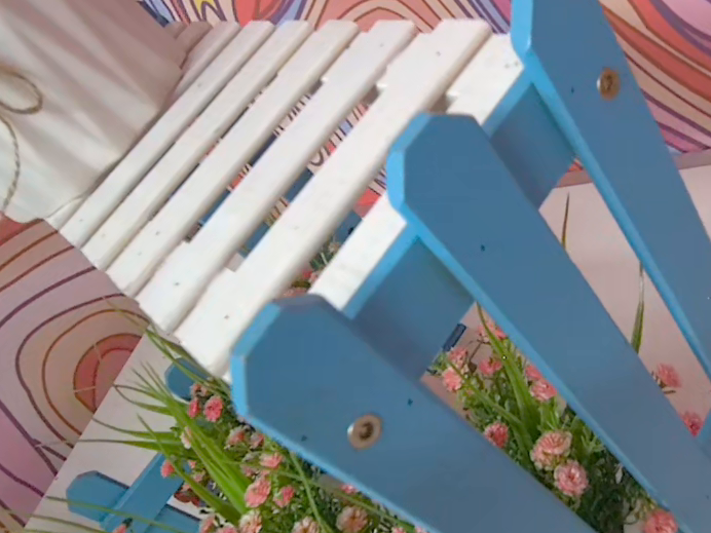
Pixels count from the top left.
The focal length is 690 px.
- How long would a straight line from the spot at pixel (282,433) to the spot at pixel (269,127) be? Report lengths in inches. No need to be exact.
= 5
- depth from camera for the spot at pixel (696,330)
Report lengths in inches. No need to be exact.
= 7
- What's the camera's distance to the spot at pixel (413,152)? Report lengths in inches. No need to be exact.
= 5
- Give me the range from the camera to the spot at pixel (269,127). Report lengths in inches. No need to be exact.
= 9
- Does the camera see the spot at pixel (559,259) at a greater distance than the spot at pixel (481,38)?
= No.
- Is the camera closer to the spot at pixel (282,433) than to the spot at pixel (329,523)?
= Yes.
